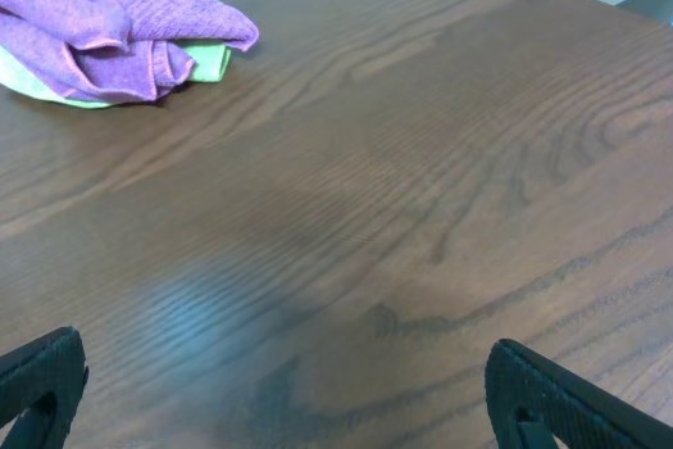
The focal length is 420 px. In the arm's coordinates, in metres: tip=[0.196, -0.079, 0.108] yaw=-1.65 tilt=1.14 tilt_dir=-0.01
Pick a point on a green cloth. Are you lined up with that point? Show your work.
Green cloth: at (9, 72)
Going straight down, the gripper lands: below the image
Offset right in the image ≈ -0.270 m
Offset up in the image ≈ 0.313 m
Image right, in the arm's axes = (cos(yaw), sin(yaw)) = (cos(-1.65), sin(-1.65)) = (-0.079, -0.997)
Image up, in the arm's axes = (-sin(yaw), cos(yaw)) = (0.997, -0.079)
Move = offset right * image right + offset up * image up = -0.270 * (-0.079, -0.997) + 0.313 * (0.997, -0.079) = (0.333, 0.244) m
New position = tip + move = (0.196, -0.079) + (0.333, 0.244) = (0.529, 0.165) m
Length of the move = sqrt(0.333^2 + 0.244^2) = 0.413 m
Lined up (within 0.02 m)? 0.413 >= 0.02, so no
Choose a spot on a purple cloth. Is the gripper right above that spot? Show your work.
Purple cloth: at (86, 33)
Going straight down, the gripper lands: below the image
Offset right in the image ≈ -0.176 m
Offset up in the image ≈ 0.304 m
Image right, in the arm's axes = (cos(yaw), sin(yaw)) = (cos(-1.65), sin(-1.65)) = (-0.079, -0.997)
Image up, in the arm's axes = (-sin(yaw), cos(yaw)) = (0.997, -0.079)
Move = offset right * image right + offset up * image up = -0.176 * (-0.079, -0.997) + 0.304 * (0.997, -0.079) = (0.317, 0.151) m
New position = tip + move = (0.196, -0.079) + (0.317, 0.151) = (0.513, 0.072) m
Length of the move = sqrt(0.317^2 + 0.151^2) = 0.351 m
Lined up (within 0.02 m)? 0.351 >= 0.02, so no
